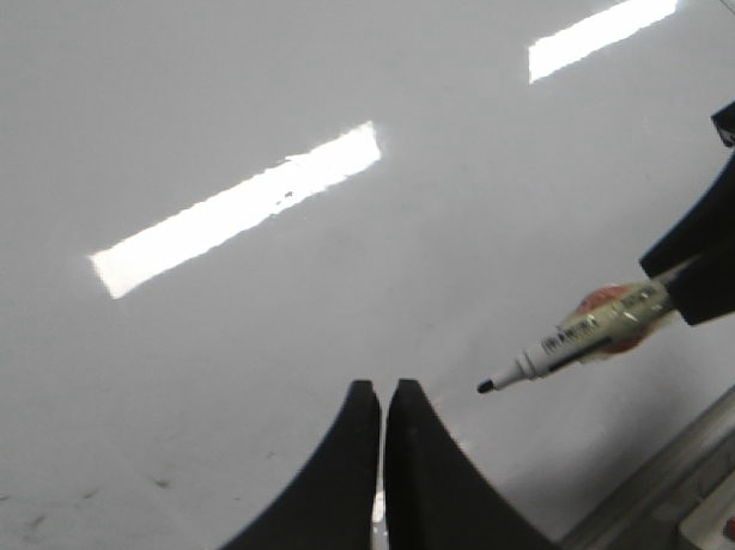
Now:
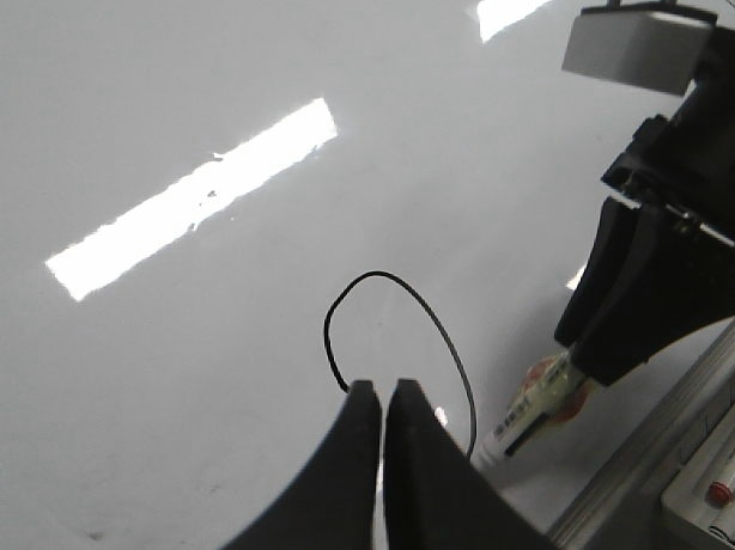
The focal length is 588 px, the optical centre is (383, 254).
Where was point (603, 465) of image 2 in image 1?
[626, 478]
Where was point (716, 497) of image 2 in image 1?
[733, 532]
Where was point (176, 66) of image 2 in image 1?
[262, 77]
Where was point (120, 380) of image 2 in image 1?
[194, 349]
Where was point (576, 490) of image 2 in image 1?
[598, 498]
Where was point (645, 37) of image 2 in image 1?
moved
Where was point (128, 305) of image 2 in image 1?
[206, 284]
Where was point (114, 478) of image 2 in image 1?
[183, 435]
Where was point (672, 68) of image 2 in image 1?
moved
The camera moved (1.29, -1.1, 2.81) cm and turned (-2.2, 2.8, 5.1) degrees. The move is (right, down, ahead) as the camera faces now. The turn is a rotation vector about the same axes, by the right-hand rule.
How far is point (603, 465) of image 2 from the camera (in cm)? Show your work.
Same point in image 1: (626, 478)
Lens distortion: small
Without the rotation = (626, 478) rotated by (2.2, -2.8, -5.1) degrees = (607, 428)
Parallax in y = 428 - 465 = -37 px
Pixels from centre = 428 - 254 = 174 px
Depth = (focal length * move down - pixels from centre * move ahead) / parallax = (588 * (-1.1) - 174 * 2.81) / (-37) = (-646.8 - 488.94) / (-37) = -1135.74 / (-37) = 30.7 cm
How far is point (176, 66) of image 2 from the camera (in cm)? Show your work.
Same point in image 1: (262, 77)
Lens distortion: small
Without the rotation = (262, 77) rotated by (2.2, -2.8, -5.1) degrees = (213, 63)
Parallax in x = 213 - 176 = 37 px
Pixels from centre = 213 - 383 = -170 px
Depth = (focal length * move right - pixels from centre * move ahead) / parallax = (588 * 1.29 - (-170) * 2.81) / 37 = (758.52 - (-477.7)) / 37 = 1236.22 / 37 = 33.4 cm
